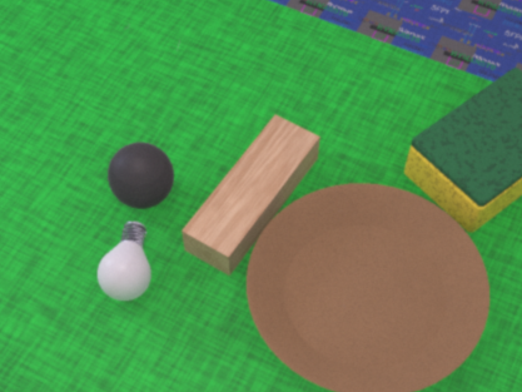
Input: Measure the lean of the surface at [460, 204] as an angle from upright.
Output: 0 deg
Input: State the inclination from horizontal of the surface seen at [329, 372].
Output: 31 deg
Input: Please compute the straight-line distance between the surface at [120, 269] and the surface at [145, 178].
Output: 5.9 centimetres
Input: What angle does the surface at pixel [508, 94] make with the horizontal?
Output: 0 deg
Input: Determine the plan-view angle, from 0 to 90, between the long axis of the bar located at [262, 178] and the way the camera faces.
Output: 32 deg
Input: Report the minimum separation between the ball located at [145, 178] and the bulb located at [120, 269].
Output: 1.3 centimetres
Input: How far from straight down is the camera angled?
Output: 34 deg
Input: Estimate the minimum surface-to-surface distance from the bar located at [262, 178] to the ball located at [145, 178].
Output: 2.4 centimetres
